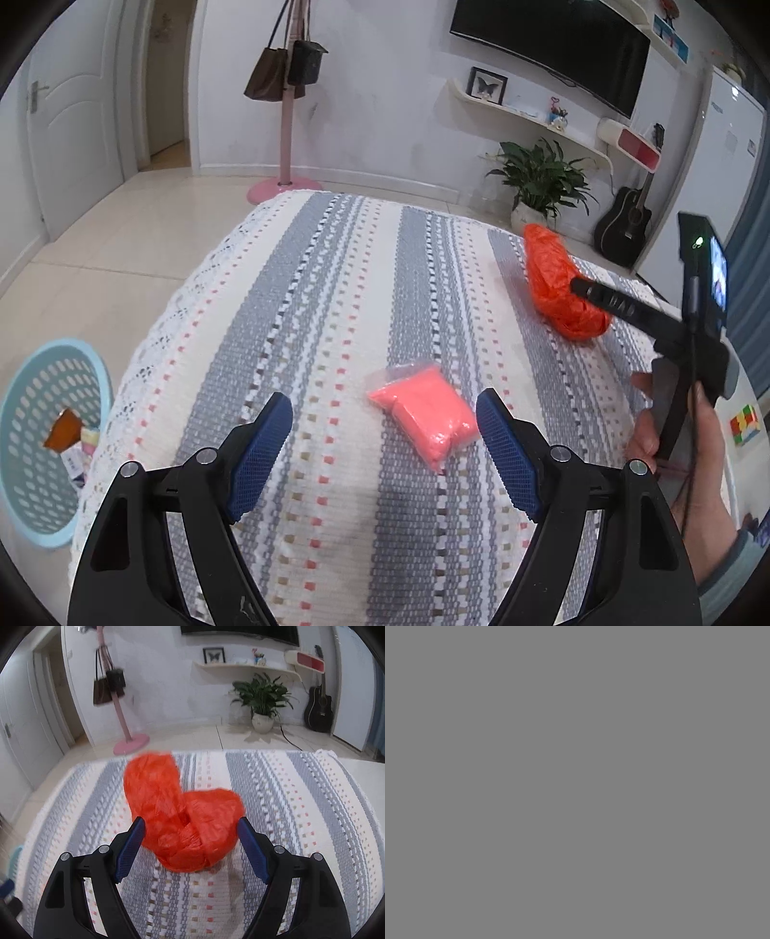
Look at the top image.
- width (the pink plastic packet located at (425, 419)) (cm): 4
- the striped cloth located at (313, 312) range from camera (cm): 23
